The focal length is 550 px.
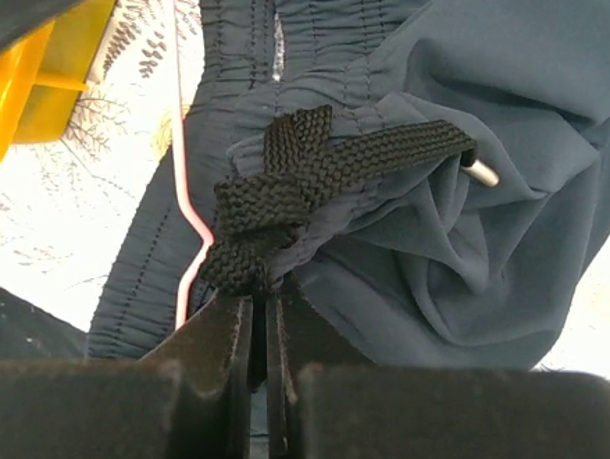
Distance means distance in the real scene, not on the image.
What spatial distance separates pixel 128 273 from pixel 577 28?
0.18 m

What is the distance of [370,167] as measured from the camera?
0.429 feet

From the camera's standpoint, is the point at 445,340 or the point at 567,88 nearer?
the point at 567,88

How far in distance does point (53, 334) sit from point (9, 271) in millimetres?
43

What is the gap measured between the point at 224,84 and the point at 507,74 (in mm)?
111

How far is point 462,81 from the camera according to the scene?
0.17 metres

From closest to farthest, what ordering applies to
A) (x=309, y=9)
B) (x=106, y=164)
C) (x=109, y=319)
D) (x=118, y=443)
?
(x=118, y=443)
(x=309, y=9)
(x=109, y=319)
(x=106, y=164)

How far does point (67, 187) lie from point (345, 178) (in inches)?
7.75

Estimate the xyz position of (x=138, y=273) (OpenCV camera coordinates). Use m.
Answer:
(-0.067, 0.018, 0.216)

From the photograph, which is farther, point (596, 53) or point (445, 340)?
point (445, 340)

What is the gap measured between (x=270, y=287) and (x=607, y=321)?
6.22 inches

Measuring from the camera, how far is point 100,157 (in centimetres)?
26.5

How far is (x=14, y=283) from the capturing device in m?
0.29

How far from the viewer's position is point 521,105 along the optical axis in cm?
17.7

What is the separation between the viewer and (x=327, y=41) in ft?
0.65

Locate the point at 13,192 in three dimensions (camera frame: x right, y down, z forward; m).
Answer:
(-0.157, -0.020, 0.282)

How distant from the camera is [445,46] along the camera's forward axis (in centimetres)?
16.4

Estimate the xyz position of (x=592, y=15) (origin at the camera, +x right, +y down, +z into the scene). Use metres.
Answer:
(0.085, -0.063, 0.163)

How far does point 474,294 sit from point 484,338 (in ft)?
0.06

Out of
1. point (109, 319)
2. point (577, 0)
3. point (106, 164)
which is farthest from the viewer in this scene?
point (106, 164)

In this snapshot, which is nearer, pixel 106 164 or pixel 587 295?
pixel 587 295

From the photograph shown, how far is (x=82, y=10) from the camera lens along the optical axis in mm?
226

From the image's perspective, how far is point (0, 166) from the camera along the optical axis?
0.28m
